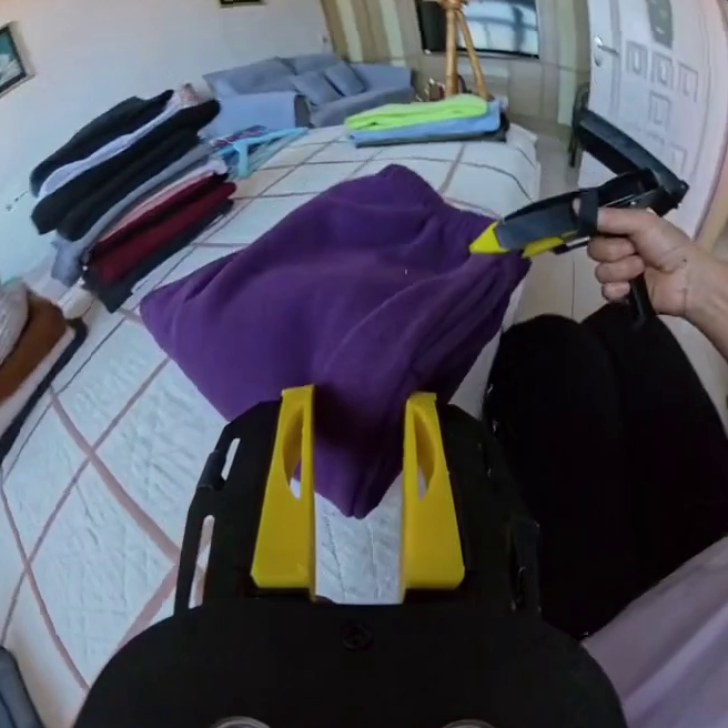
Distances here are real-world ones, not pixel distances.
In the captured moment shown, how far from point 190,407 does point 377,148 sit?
2.867 ft

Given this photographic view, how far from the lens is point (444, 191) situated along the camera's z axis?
0.550m

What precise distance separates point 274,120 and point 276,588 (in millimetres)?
2693

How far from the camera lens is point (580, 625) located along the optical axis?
167mm

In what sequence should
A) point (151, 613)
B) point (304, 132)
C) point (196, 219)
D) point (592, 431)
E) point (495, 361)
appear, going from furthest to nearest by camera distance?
1. point (304, 132)
2. point (196, 219)
3. point (495, 361)
4. point (592, 431)
5. point (151, 613)

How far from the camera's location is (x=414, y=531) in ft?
0.222

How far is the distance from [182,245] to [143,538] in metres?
0.612

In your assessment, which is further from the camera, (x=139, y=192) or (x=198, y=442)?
(x=139, y=192)

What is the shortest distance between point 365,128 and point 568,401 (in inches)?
36.35

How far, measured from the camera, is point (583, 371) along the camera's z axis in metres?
0.309

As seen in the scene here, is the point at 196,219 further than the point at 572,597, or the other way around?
the point at 196,219

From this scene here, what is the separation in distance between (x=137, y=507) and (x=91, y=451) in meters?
0.145

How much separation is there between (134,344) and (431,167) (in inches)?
27.89

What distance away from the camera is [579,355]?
321 mm

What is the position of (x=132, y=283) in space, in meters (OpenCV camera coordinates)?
(-0.483, -0.183, 0.537)

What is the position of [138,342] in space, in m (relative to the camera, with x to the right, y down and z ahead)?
(-0.363, -0.044, 0.422)

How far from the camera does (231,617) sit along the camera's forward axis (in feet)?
0.138

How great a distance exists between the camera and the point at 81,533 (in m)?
0.229

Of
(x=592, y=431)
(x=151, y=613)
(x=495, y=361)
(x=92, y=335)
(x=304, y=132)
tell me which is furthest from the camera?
(x=304, y=132)

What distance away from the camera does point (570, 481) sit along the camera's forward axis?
0.826ft

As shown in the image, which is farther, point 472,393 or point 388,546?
point 472,393

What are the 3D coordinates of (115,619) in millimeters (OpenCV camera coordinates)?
(-237, 241, 169)

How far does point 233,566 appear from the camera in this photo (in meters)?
0.057
